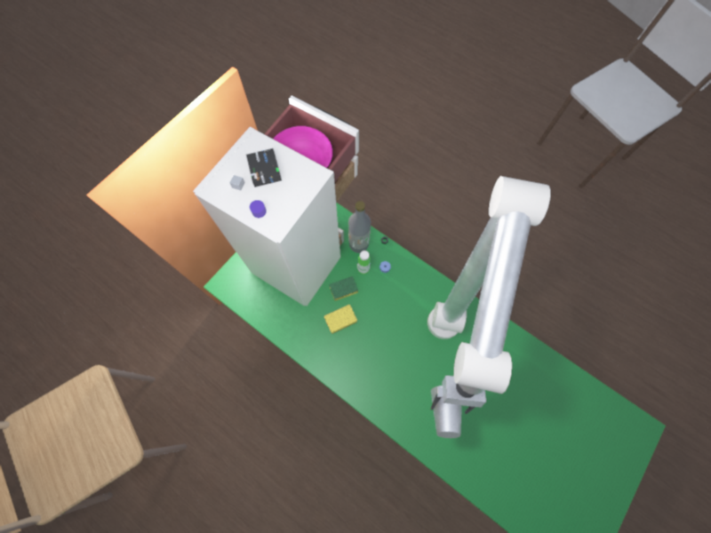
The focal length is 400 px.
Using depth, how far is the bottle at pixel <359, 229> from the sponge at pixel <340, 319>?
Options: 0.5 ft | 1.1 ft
1.1 ft
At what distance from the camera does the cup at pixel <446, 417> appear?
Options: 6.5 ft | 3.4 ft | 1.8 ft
3.4 ft
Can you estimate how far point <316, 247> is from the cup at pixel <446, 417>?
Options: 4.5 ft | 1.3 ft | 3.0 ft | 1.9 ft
1.9 ft
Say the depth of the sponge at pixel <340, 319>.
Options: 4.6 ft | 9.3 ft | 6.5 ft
4.6 ft
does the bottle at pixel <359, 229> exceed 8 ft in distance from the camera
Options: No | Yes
No
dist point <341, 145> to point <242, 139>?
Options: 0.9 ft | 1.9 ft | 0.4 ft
0.9 ft
